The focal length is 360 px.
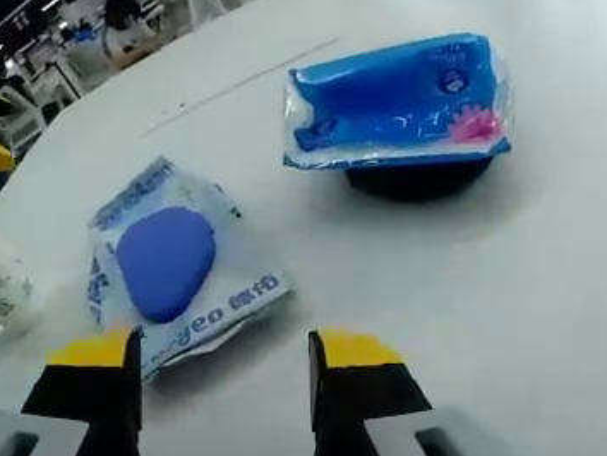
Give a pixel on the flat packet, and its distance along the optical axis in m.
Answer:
[244, 273], 0.206 m

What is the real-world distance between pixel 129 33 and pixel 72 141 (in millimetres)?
1894

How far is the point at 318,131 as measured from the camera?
0.215 m

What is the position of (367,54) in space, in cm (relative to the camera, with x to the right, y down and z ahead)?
(4.4, -10.4, 20.2)

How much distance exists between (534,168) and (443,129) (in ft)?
0.218

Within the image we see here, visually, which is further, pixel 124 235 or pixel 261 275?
pixel 124 235

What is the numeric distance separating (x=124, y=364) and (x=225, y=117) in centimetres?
34.2

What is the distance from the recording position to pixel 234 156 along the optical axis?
0.317 m

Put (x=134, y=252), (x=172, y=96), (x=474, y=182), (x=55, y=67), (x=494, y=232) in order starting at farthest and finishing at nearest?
(x=55, y=67) > (x=172, y=96) > (x=134, y=252) > (x=474, y=182) > (x=494, y=232)

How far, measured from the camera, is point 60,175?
473 millimetres

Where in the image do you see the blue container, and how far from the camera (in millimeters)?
(402, 108), 204 millimeters

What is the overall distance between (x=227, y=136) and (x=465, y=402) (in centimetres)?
31.2

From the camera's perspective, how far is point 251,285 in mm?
194

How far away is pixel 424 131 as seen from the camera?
19.0 cm

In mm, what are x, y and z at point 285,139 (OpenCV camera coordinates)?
(-10, -52, 211)

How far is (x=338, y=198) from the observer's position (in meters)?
0.234

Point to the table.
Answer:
(559, 271)

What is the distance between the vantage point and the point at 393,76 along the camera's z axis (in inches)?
7.83

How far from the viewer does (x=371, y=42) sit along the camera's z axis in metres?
0.382

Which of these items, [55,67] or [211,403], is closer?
[211,403]
